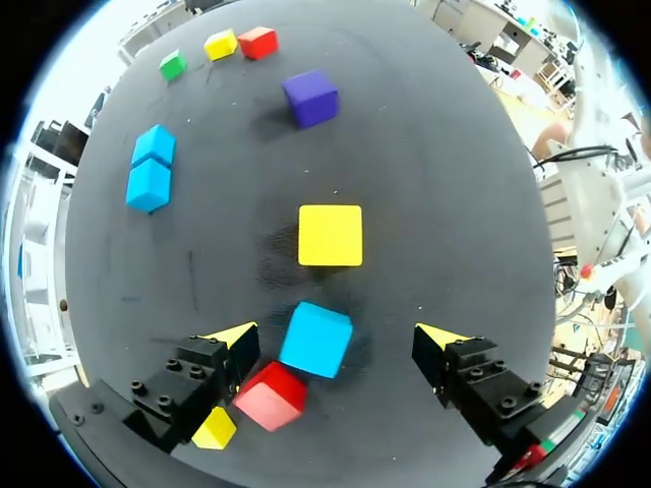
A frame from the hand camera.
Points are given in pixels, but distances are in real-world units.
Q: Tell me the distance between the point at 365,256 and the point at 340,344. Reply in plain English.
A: That's roughly 0.056 metres.
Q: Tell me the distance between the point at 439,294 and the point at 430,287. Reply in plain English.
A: That's roughly 0.009 metres.
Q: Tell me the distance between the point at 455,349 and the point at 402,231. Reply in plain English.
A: That's roughly 0.085 metres.
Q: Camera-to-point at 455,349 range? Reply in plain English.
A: 0.064 metres, roughly.
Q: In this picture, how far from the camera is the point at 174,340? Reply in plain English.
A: Roughly 0.122 metres from the viewpoint.
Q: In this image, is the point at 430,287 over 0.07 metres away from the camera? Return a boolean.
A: true
